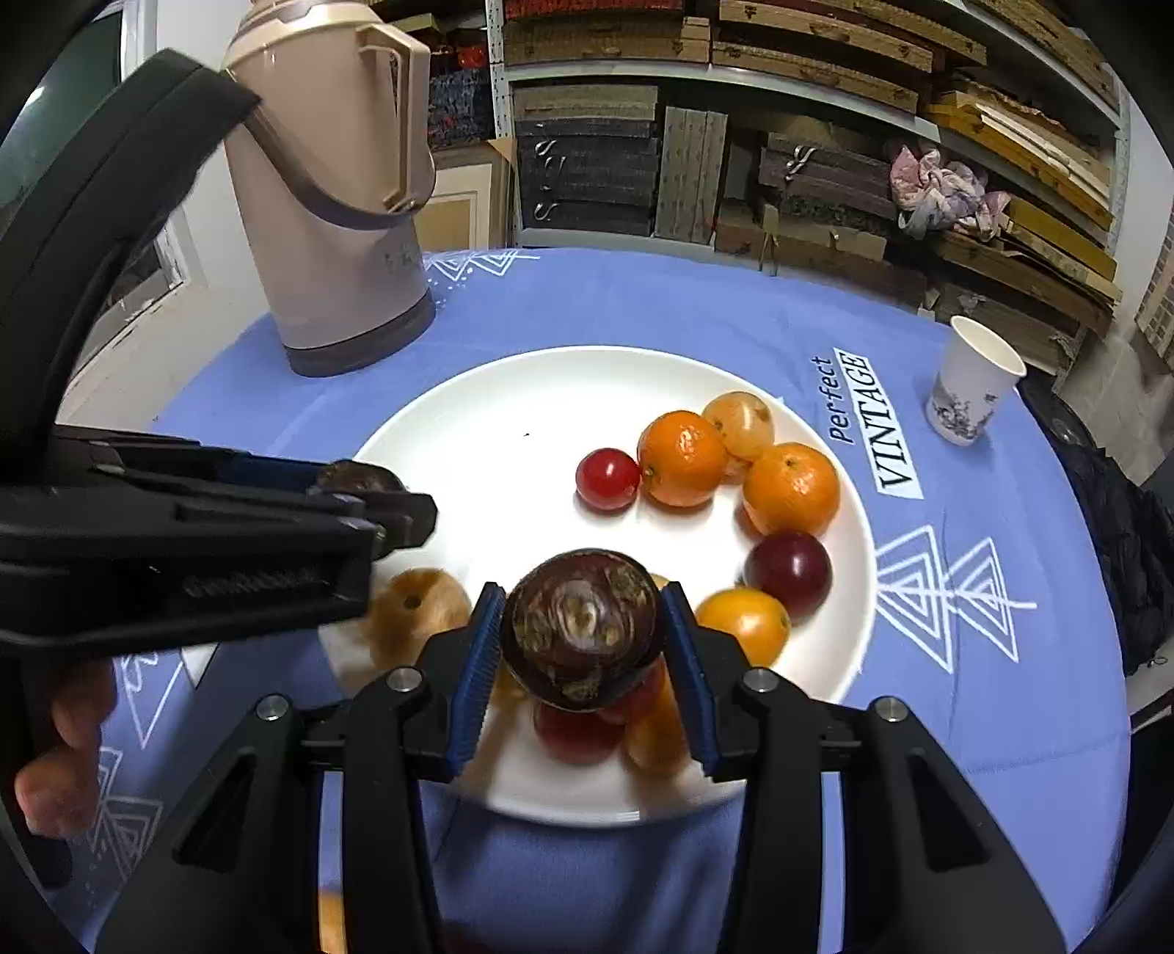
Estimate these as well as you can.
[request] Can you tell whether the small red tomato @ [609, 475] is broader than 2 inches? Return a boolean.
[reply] false
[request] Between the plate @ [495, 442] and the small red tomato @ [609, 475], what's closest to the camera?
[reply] the small red tomato
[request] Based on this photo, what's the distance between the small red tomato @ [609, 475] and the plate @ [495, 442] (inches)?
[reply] 3.3 inches
